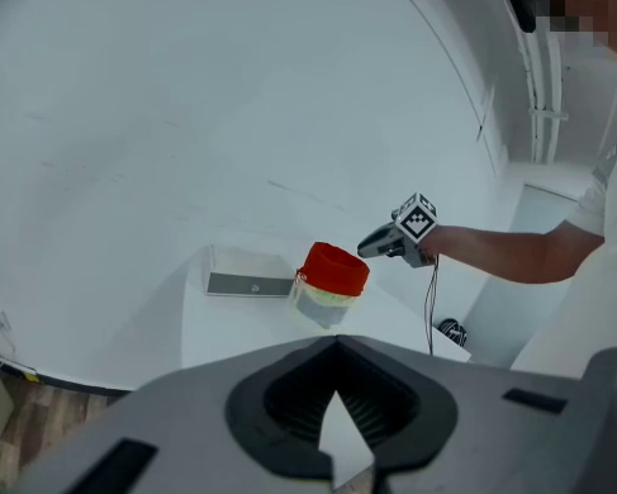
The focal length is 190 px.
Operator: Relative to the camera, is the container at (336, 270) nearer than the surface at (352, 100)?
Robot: yep
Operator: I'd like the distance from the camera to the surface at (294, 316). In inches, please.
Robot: The surface at (294, 316) sits about 19.5 in away.
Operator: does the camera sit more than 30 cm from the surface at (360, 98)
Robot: yep
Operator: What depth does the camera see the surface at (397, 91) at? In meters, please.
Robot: 0.593 m.
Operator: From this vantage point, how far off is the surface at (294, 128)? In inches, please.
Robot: Close to 20.3 in.
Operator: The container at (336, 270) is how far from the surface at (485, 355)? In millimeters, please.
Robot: Somewhere around 2689 mm.
